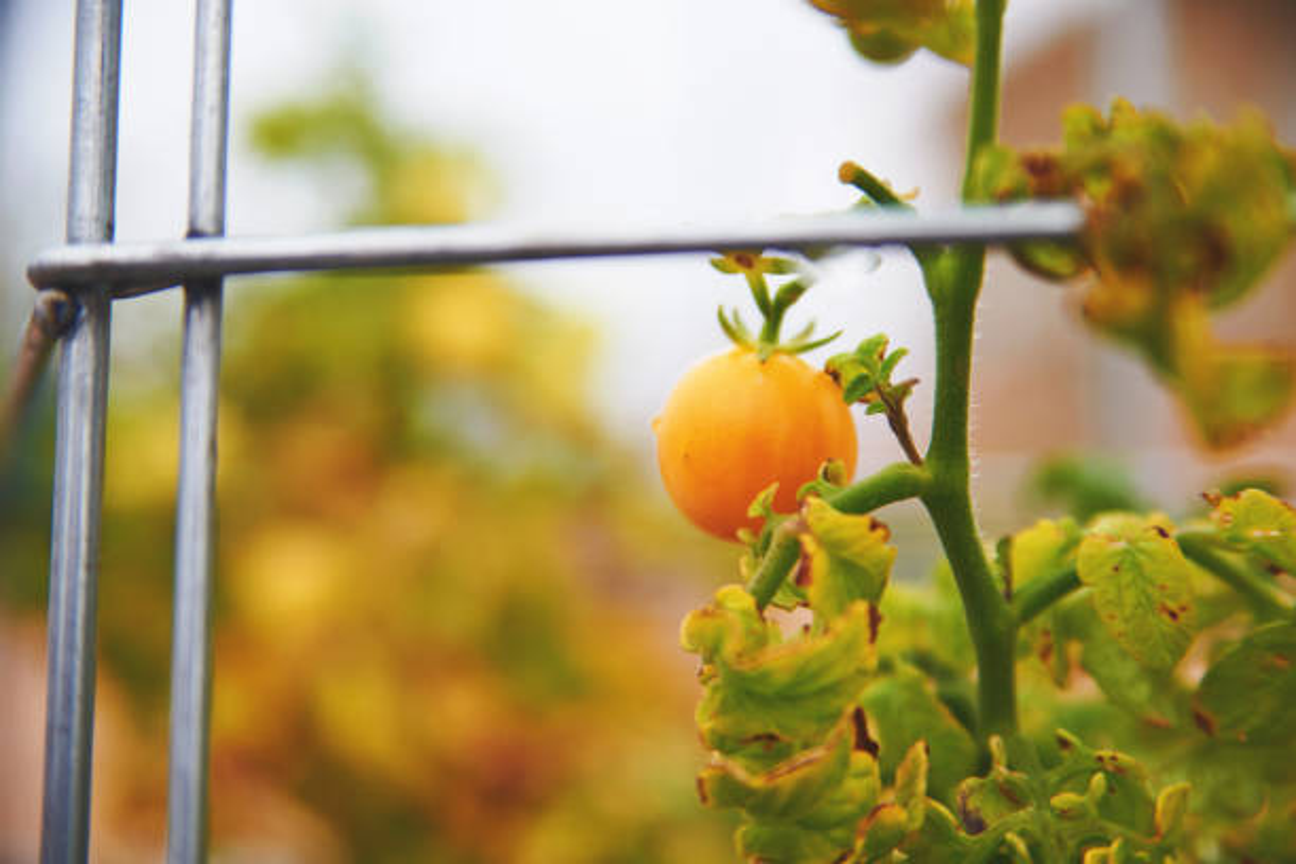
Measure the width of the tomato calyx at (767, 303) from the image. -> about 0.016 meters
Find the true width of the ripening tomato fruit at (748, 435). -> about 0.024 meters
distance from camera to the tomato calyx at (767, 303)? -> about 0.231 meters
